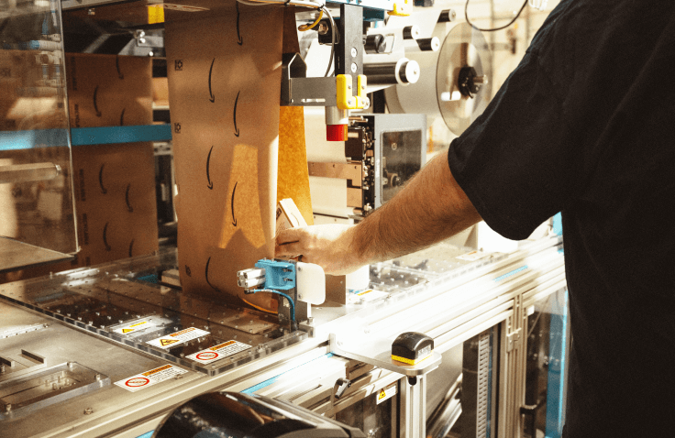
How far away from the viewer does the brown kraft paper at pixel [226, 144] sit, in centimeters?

About 204.4 centimeters from the camera.

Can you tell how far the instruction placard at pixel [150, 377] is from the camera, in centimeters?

170.6 centimeters.

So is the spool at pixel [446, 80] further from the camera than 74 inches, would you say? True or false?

true

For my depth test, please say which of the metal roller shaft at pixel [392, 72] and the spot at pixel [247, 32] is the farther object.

The metal roller shaft at pixel [392, 72].

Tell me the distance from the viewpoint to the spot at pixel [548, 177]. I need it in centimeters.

It's about 146.9 centimeters away.

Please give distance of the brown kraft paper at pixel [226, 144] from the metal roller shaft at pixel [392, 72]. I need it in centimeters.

Just about 53.5 centimeters.

